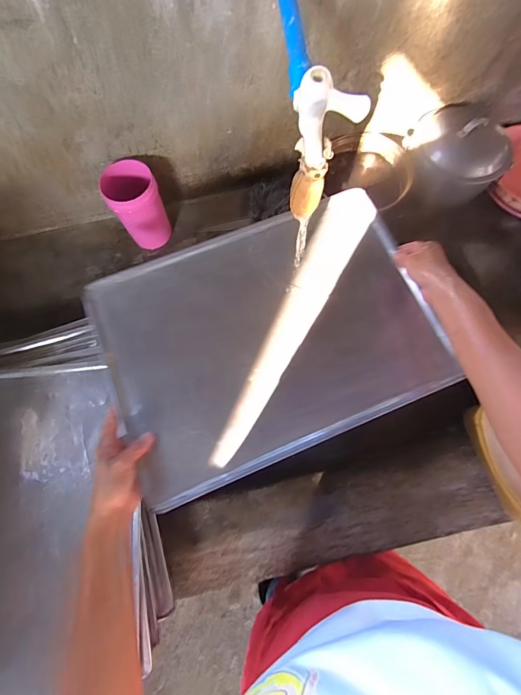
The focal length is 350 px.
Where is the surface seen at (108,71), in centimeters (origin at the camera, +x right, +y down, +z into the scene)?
(-20.3, -36.8, 47.1)

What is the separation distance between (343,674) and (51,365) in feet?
1.830

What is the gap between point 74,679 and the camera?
12.46 inches

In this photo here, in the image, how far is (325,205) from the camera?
0.558m

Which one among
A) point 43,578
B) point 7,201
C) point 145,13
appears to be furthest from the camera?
point 7,201

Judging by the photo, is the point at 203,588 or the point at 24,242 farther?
the point at 24,242

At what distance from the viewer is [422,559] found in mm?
1141

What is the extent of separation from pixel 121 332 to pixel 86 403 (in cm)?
14.8

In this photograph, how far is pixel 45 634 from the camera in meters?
0.445

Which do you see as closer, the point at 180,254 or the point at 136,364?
the point at 136,364

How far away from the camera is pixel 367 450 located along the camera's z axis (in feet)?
1.861

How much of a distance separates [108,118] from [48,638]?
0.716m

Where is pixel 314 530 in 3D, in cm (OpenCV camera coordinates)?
(8.2, 27.9, 54.0)

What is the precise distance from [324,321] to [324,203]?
0.659ft

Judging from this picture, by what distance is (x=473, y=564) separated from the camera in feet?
3.636

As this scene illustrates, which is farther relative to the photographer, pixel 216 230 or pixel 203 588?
pixel 216 230

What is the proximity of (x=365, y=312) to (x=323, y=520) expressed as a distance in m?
0.324

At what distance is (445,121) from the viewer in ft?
1.965

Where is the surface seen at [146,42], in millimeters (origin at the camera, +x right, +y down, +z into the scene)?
(-145, -387, 448)

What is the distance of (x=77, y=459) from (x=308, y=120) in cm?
52.7

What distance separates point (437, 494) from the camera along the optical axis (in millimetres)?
542

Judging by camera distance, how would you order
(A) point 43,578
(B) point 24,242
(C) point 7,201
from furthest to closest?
1. (B) point 24,242
2. (C) point 7,201
3. (A) point 43,578

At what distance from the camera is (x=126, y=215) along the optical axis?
1.989ft
